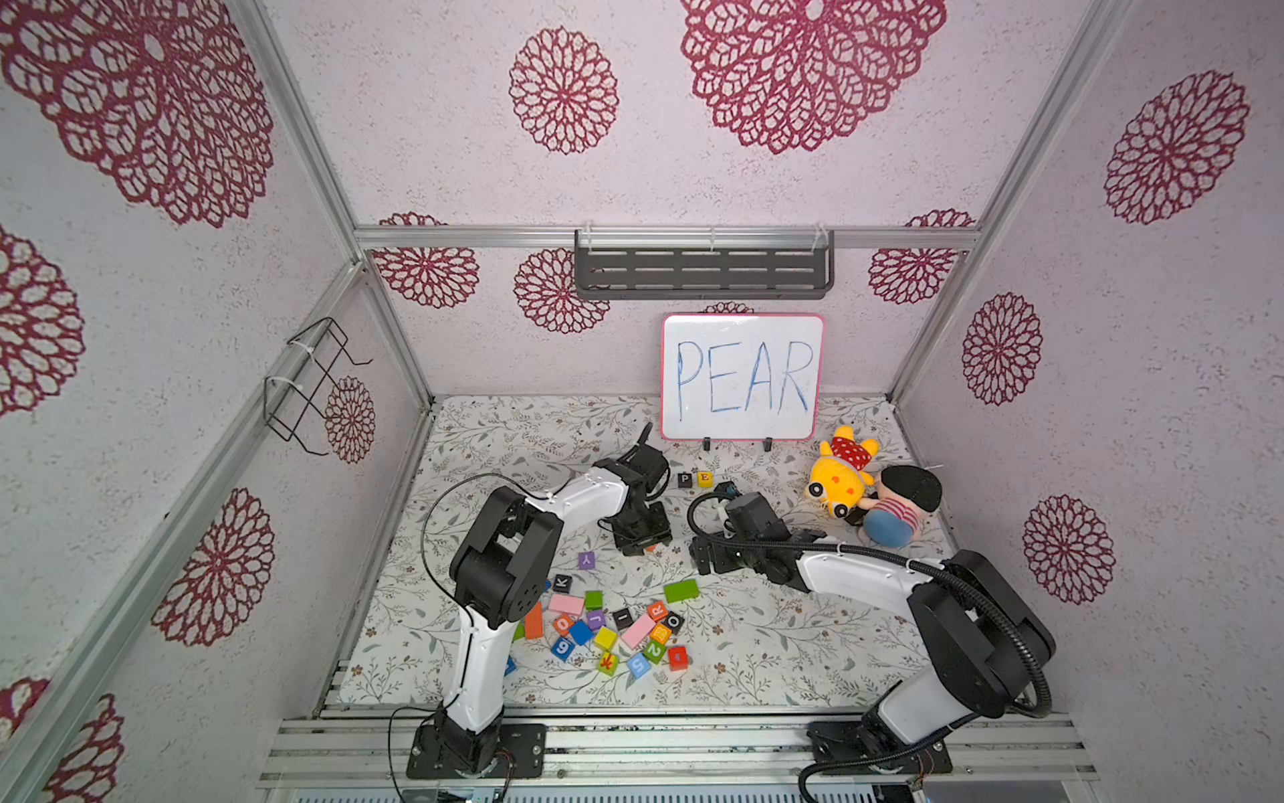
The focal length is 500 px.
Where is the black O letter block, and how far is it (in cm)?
(673, 620), 87.2 cm
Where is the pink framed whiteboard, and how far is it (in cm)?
(725, 377), 108.6 cm
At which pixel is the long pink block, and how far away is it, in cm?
(640, 628), 87.0 cm
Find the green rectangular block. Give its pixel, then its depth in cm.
(683, 590), 92.2 cm
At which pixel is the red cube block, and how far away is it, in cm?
(679, 658), 82.1 cm
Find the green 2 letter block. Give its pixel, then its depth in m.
(654, 651), 0.839 m
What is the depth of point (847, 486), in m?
0.988
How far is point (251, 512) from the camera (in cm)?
72.6
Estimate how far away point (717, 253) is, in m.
0.960
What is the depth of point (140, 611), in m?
0.529
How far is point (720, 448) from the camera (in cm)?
114.5
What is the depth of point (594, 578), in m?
0.935
